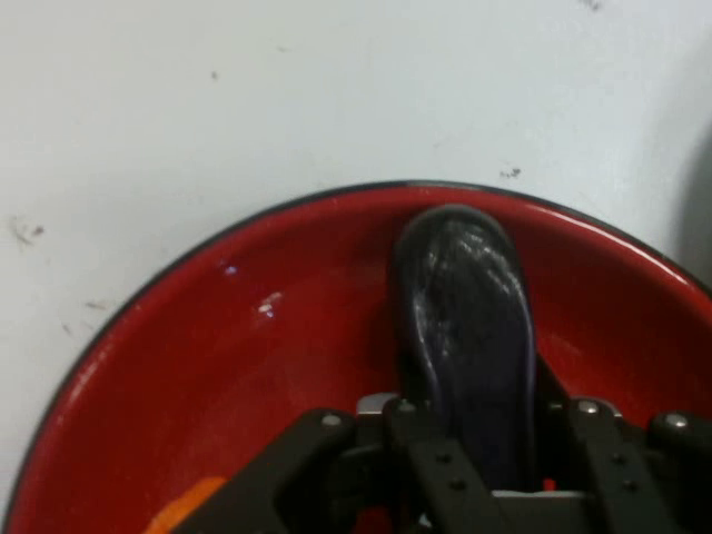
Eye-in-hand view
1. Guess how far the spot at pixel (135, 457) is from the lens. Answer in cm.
That's 23.2 centimetres.
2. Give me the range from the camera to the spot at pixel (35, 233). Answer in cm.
Maybe 27.5 centimetres.
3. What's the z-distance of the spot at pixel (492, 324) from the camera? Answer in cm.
That's 16.1 centimetres.
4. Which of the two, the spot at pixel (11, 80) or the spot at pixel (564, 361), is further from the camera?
Farther: the spot at pixel (11, 80)
